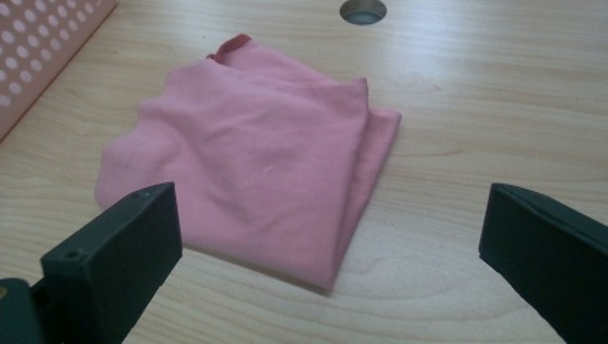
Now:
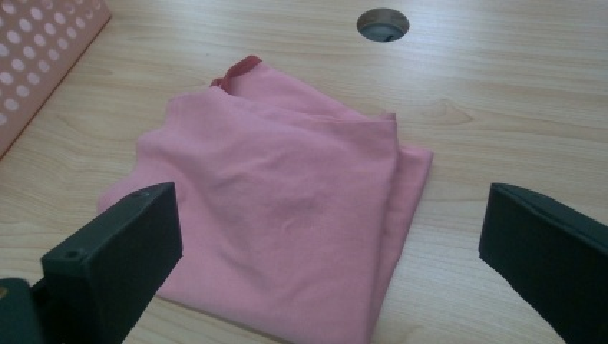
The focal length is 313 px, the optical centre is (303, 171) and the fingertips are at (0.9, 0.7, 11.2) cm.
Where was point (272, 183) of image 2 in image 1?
[256, 135]
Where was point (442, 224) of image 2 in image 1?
[408, 175]
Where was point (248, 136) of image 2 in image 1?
[236, 97]
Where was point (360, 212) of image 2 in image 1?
[332, 160]
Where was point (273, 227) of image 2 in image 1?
[255, 171]
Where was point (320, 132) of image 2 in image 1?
[300, 96]
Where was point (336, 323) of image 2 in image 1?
[307, 247]
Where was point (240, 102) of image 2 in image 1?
[230, 71]
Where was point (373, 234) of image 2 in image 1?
[342, 177]
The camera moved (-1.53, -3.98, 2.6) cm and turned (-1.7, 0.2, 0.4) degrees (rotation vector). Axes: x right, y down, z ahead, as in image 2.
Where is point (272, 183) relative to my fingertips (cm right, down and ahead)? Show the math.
Same point in image 1: (256, 135)
Lens distortion: small
With the camera's turn undone = (256, 135) rotated by (1.7, -0.2, -0.4) degrees = (254, 126)
Shift in y = 126 − 183 = -57 px
Pixels from centre = 126 − 171 = -45 px
Depth = (focal length × move down − pixels from centre × move ahead) / shift = (313 × (-3.98) − (-45) × 2.6) / (-57) = (-1245.74 − (-117)) / (-57) = -1128.74 / (-57) = 19.8 cm
Right of the camera = (x − centre x) × depth / focal length = (272 − 303) × 19.8 / 313 = -2.0 cm
Down from the camera = (y − centre y) × depth / focal length = (183 − 171) × 19.8 / 313 = 0.8 cm
From the fingertips = (right, down, depth) − fingertips = (-2.0, 0.8, 19.8) − (0.9, 0.7, 11.2) = (-2.9, 0.1, 8.6) cm
Between the fingers? no
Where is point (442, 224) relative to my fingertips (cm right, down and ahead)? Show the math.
Same point in image 1: (408, 175)
Lens distortion: small
With the camera's turn undone = (408, 175) rotated by (1.7, -0.2, -0.4) degrees = (407, 165)
Shift in y = 165 − 224 = -59 px
Pixels from centre = 165 − 171 = -6 px
Depth = (focal length × move down − pixels from centre × move ahead) / shift = (313 × (-3.98) − (-6) × 2.6) / (-59) = (-1245.74 − (-15.6)) / (-59) = -1230.14 / (-59) = 20.8 cm
Right of the camera = (x − centre x) × depth / focal length = (442 − 303) × 20.8 / 313 = 9.2 cm
Down from the camera = (y − centre y) × depth / focal length = (224 − 171) × 20.8 / 313 = 3.5 cm
From the fingertips = (right, down, depth) − fingertips = (9.2, 3.5, 20.8) − (0.9, 0.7, 11.2) = (8.3, 2.8, 9.6) cm
Between the fingers? no
